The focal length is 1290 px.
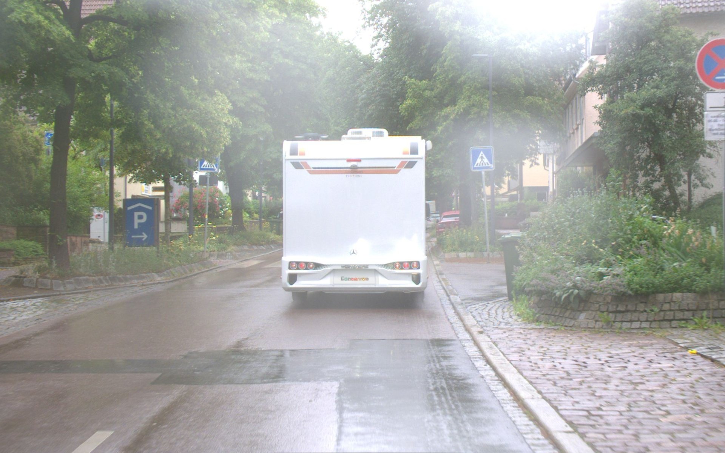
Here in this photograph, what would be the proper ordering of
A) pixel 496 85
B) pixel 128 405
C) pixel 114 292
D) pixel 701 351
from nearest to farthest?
pixel 128 405
pixel 701 351
pixel 114 292
pixel 496 85

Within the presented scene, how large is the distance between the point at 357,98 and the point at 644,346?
3465cm

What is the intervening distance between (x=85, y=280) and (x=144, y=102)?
4817 mm

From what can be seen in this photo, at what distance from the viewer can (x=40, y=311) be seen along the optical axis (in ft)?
67.0

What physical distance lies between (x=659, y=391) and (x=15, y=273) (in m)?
21.3

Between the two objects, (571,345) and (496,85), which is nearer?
(571,345)

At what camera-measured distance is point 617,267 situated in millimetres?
16408

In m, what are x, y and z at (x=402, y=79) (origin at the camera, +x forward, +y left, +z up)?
(46.92, -1.52, 5.12)

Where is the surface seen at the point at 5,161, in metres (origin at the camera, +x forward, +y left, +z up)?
(35.11, 9.62, 1.63)

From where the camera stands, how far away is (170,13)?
27855 mm

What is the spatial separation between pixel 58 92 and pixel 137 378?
1727cm

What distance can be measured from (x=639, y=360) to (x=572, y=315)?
3.32 m

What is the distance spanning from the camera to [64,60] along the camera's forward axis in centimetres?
2502

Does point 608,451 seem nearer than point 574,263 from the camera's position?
Yes

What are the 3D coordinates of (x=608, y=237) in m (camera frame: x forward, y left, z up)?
(17.11, -3.29, -0.21)

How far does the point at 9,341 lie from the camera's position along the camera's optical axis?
1550 cm

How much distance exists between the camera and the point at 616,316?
49.7 feet

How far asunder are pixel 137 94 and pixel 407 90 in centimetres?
1775

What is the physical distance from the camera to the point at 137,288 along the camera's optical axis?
26.3 meters

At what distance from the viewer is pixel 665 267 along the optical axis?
50.5 feet

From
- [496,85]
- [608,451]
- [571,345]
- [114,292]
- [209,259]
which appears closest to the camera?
[608,451]

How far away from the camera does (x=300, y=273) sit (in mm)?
19423

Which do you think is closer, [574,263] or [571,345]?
[571,345]
